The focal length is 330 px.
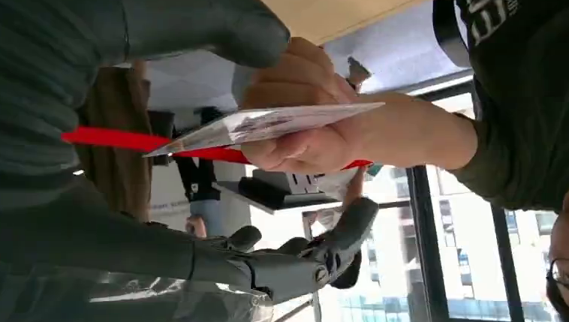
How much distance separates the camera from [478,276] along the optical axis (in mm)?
2500

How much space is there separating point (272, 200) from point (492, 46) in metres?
0.742

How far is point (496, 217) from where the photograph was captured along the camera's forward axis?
2.480 m

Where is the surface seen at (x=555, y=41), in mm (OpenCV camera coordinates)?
(476, -210, 556)

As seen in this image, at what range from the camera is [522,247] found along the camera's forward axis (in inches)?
93.61

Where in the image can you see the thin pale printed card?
(269, 124)

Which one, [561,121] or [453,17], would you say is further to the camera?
[453,17]

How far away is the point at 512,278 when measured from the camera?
2356mm

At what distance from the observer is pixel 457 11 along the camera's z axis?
775 millimetres

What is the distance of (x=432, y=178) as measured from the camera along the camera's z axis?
2829mm

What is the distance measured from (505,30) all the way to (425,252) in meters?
2.438

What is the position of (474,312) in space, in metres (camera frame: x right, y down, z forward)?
(1.513, 1.211, 2.481)

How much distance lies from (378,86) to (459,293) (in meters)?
1.912

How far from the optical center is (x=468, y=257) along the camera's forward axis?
256.2cm

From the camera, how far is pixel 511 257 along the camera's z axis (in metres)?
2.385

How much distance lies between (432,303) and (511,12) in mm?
2595
